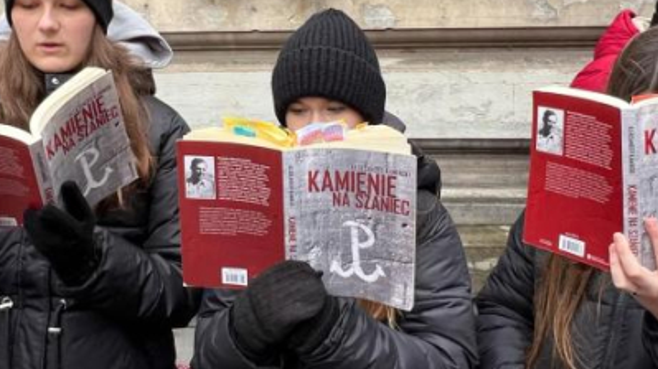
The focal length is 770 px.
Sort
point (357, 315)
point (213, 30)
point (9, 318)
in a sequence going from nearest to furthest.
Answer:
point (357, 315) < point (9, 318) < point (213, 30)

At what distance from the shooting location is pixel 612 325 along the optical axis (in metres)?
1.45

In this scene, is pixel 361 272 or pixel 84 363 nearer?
pixel 361 272

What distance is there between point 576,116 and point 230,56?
235 cm

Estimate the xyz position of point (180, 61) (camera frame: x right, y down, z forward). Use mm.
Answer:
(-664, -549, 3387)

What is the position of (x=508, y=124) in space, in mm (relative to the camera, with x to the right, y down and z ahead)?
(769, -261, 3324)

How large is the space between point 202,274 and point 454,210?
2074 millimetres

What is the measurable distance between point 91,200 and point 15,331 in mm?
388

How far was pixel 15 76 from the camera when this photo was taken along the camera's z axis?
1.76 meters

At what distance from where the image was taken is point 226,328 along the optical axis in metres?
1.47

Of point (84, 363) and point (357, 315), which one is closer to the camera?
point (357, 315)

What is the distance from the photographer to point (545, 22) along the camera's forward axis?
323cm

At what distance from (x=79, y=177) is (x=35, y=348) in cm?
45

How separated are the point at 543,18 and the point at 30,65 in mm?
2208

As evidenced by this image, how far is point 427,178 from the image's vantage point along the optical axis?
1.63 meters

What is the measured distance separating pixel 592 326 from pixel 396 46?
204 cm

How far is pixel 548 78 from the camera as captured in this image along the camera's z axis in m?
3.26

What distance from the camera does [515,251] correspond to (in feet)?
5.47

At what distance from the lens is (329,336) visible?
1399 millimetres

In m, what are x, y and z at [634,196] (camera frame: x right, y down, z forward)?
(0.46, 0.02, 1.19)

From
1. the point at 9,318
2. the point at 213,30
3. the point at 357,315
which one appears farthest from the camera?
the point at 213,30

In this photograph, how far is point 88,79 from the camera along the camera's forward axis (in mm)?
1461

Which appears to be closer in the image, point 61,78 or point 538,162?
point 538,162
